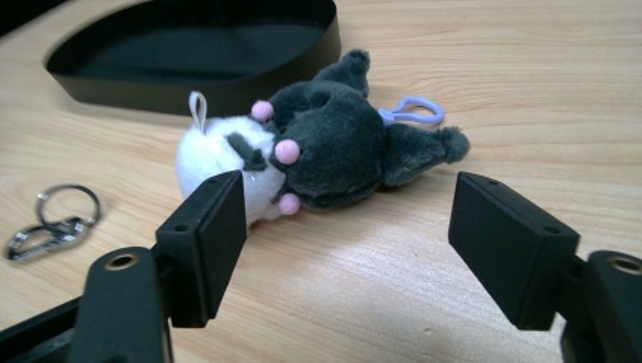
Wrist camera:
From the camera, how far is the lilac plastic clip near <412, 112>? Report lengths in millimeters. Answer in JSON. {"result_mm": 208}
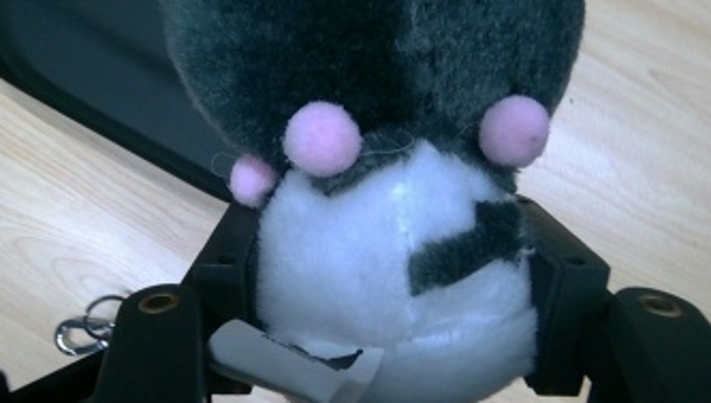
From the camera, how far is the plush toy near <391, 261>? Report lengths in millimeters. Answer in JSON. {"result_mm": 69}
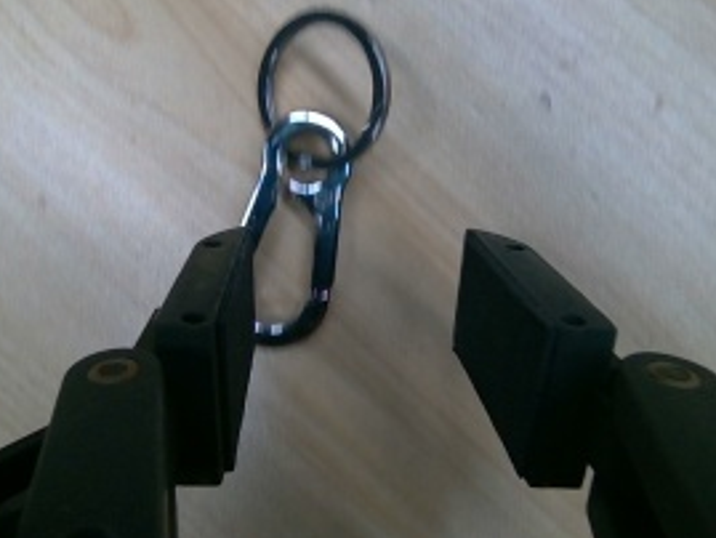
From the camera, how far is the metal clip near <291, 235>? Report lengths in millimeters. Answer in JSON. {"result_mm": 122}
